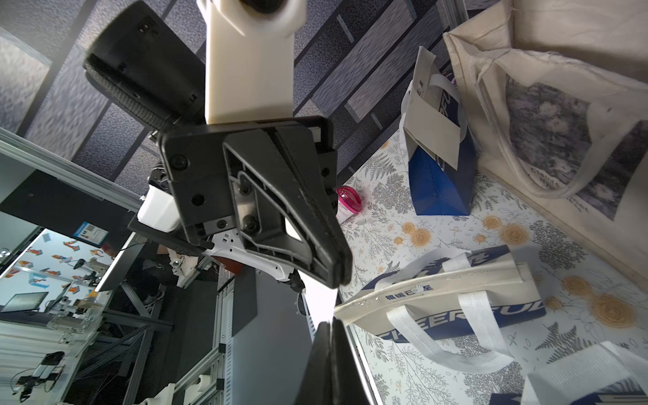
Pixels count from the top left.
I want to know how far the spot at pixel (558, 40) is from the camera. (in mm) The depth is 319 millimeters.
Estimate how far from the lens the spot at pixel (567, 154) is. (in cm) That's 30.7 centimeters.
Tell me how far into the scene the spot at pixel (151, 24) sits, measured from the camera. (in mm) Somewhere near 145 millimeters.
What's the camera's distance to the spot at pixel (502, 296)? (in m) Roughly 0.223 meters from the viewpoint.
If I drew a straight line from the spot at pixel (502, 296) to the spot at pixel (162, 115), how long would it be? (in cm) Roughly 33.8 centimeters.
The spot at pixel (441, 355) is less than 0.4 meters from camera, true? yes
